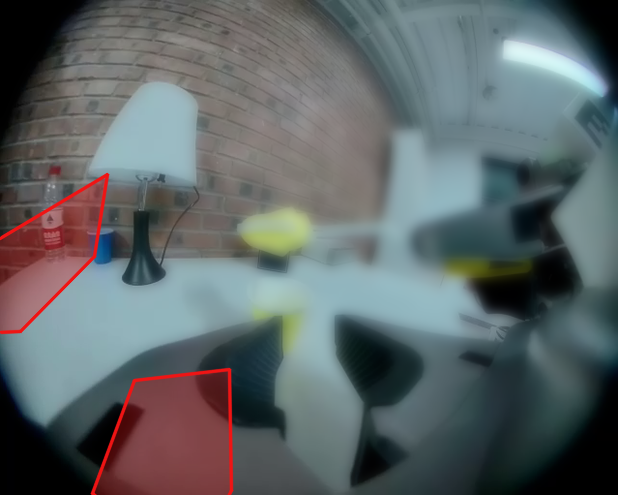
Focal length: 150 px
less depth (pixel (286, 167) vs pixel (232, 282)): Pixel (232, 282).
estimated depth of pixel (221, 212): 41 centimeters.
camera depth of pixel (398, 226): 108 centimeters.
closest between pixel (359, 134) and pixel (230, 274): Pixel (230, 274).
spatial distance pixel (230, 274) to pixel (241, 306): 13 centimeters.
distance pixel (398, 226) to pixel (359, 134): 76 centimeters.
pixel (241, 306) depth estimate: 23 centimeters.
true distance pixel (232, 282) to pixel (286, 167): 46 centimeters.
